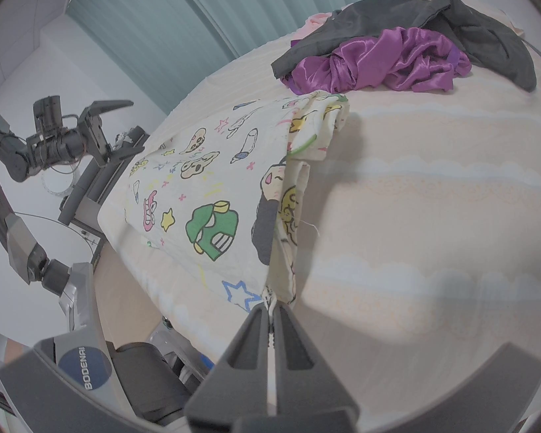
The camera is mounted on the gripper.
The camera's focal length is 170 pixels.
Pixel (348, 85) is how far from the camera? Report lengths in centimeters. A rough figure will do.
It's about 17 centimeters away.
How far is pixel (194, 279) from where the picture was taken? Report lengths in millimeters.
144 millimeters, roughly.
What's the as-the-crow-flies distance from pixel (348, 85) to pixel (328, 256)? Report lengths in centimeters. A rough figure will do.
Approximately 20 centimeters.
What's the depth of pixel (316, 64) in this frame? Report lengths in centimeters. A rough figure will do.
Somewhere near 17 centimeters.
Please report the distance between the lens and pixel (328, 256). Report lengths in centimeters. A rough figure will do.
10 centimeters, roughly.
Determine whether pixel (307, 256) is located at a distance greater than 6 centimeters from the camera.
Yep
